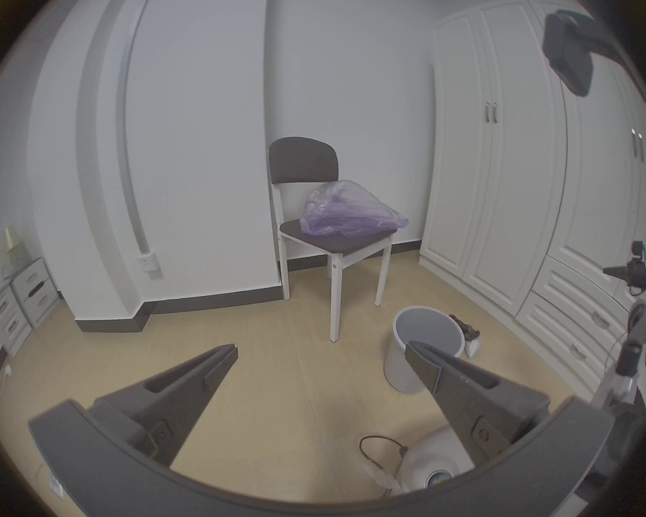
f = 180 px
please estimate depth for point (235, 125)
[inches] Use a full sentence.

The camera is separated from point (235, 125) by 23.1 inches.

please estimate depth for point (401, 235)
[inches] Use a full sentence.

The camera is separated from point (401, 235) by 56.8 inches.

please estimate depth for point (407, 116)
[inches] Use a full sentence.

The camera is separated from point (407, 116) by 40.2 inches.

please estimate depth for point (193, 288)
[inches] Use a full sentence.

The camera is separated from point (193, 288) by 31.7 inches.

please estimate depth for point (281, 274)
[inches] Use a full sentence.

The camera is separated from point (281, 274) by 37.5 inches.

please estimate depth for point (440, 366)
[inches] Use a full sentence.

The camera is separated from point (440, 366) by 2.5 inches.

